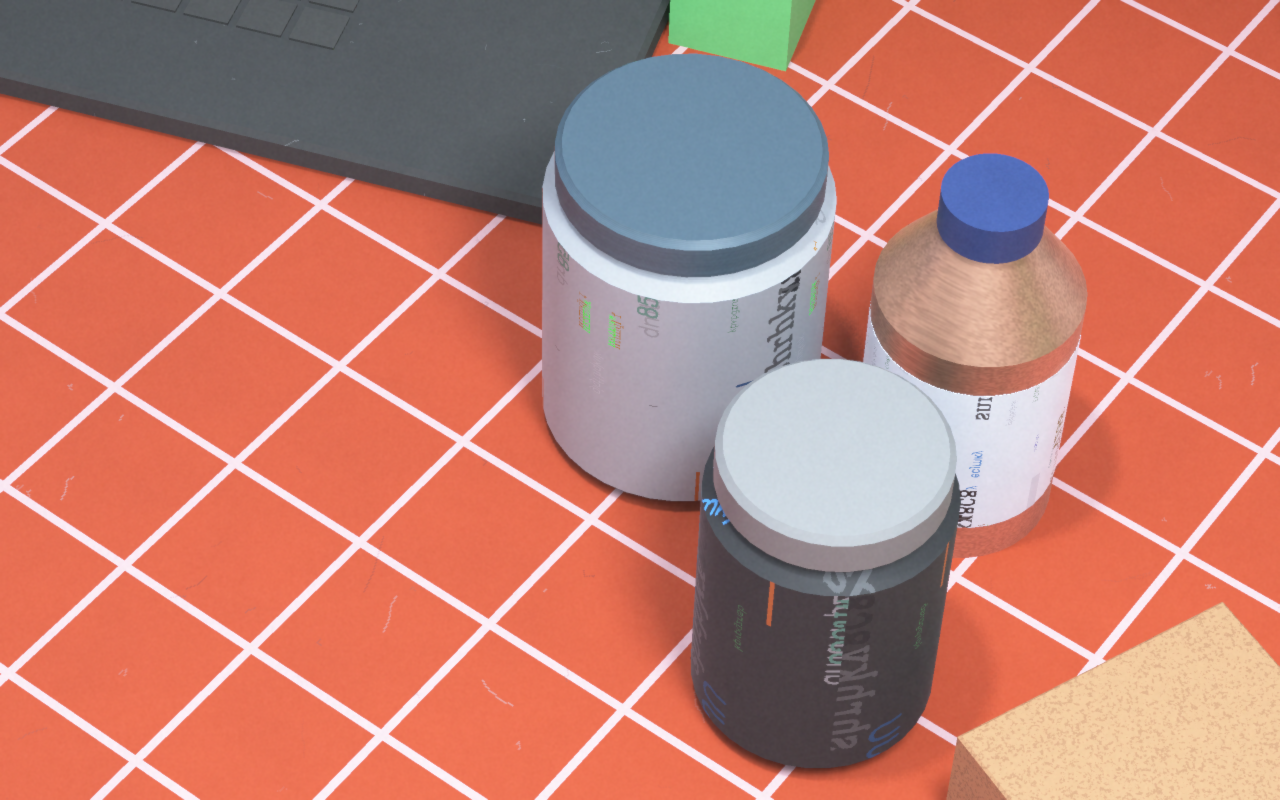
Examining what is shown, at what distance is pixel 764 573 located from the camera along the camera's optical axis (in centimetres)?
87.7

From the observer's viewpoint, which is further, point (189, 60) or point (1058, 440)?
point (189, 60)

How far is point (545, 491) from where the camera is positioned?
1.005 metres

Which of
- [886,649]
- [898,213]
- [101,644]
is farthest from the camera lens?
[898,213]

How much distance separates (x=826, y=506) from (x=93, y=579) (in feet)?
0.789

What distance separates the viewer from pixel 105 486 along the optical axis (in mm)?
1002

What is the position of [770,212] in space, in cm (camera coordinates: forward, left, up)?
(92.3, -3.6, 5.2)

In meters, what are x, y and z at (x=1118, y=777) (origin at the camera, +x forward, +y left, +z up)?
(0.891, -0.129, -0.102)

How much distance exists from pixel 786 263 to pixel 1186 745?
0.572 feet

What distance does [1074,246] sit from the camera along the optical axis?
3.531 feet

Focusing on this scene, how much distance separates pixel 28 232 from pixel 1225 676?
0.413m

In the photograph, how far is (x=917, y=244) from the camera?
3.061 feet

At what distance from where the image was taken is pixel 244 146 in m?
1.089

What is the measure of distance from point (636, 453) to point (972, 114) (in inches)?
8.13

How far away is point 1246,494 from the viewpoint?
101.1 cm

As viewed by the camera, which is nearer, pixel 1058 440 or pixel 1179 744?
pixel 1179 744

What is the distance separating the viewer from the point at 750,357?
95.2cm
